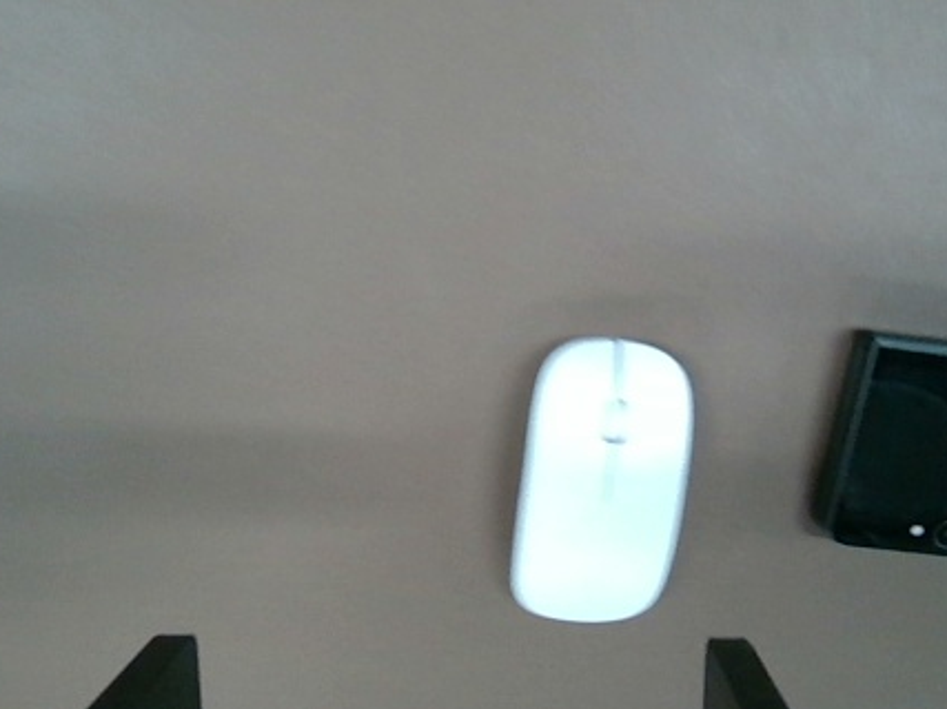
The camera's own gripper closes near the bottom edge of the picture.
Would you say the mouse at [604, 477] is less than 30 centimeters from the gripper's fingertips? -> Yes.
